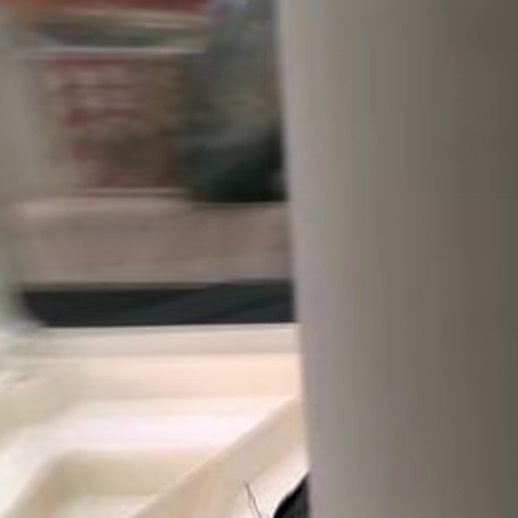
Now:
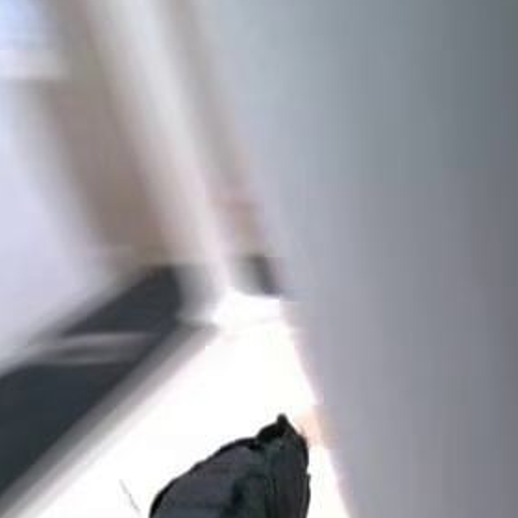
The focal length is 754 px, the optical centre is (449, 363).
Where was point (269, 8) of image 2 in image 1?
out of view
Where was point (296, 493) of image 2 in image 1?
on the gripper
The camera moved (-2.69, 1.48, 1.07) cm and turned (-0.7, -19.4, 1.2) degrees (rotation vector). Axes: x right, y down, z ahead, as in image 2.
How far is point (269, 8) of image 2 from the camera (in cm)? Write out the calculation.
In image 1: out of view, so can't triangulate
Estimated depth ≈ 4.2 cm
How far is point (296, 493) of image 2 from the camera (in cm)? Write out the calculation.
In image 1: it moves with the camera, so can't triangulate
Estimated depth ≈ 9.5 cm
